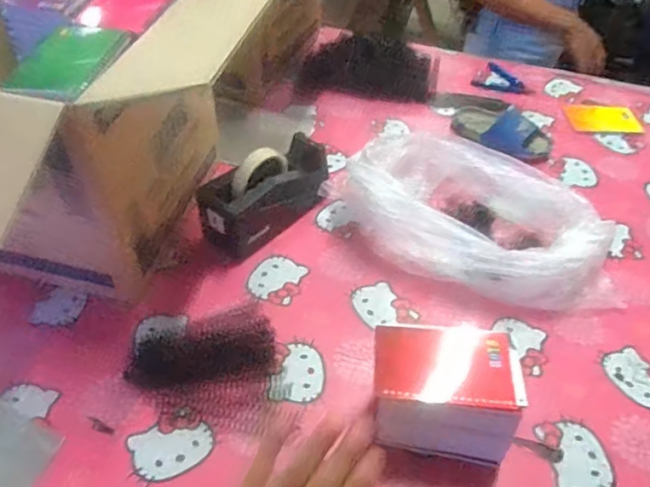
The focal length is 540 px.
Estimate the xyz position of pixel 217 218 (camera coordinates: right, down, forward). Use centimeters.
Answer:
(-14.3, -3.4, 72.7)

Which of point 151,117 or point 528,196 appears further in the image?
point 528,196

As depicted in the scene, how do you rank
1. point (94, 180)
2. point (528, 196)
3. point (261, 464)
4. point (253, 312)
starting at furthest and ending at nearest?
point (528, 196) > point (253, 312) > point (94, 180) > point (261, 464)

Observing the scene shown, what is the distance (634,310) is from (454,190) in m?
0.30

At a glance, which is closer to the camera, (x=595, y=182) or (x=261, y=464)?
(x=261, y=464)

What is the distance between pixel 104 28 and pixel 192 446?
1.503 ft

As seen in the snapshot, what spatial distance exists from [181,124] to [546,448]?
589mm

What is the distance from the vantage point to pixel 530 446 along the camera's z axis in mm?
592

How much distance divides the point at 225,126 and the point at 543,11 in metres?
0.87

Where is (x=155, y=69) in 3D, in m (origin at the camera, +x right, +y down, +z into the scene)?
(-0.184, -0.189, 0.592)

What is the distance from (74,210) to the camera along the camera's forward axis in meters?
0.58

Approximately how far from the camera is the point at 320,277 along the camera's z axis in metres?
0.75

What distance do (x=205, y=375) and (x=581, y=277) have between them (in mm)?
504

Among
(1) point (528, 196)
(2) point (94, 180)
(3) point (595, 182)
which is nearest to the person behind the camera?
(2) point (94, 180)

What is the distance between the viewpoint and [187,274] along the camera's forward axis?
2.403 ft

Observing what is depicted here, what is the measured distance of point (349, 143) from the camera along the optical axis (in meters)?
0.98

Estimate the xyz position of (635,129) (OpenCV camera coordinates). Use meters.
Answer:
(0.599, -0.219, 1.048)

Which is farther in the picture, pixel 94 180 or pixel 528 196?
pixel 528 196

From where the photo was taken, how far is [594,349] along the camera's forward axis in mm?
683

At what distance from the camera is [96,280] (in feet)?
2.36

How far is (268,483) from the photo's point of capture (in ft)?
1.26

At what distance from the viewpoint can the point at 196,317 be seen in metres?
0.69

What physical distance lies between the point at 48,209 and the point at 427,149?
0.55 metres
